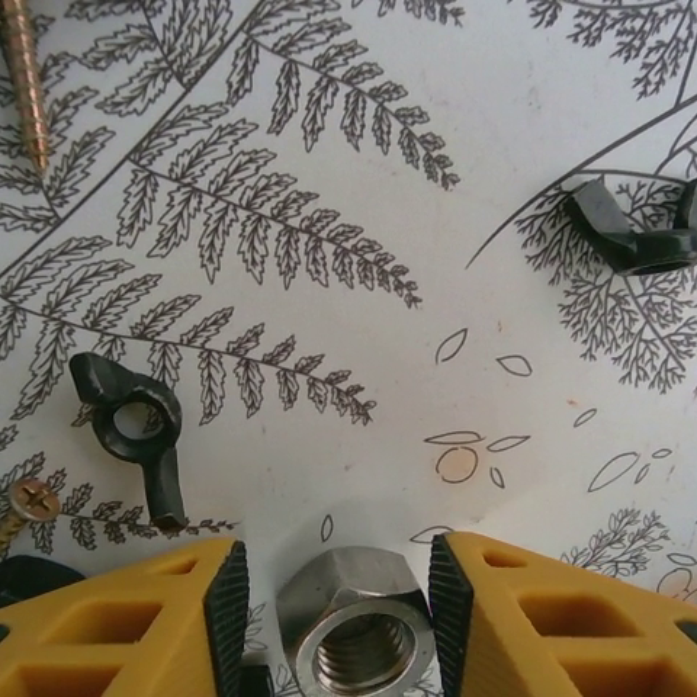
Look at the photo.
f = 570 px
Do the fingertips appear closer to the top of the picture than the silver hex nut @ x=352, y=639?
yes
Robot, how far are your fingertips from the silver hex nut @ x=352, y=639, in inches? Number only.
0.6
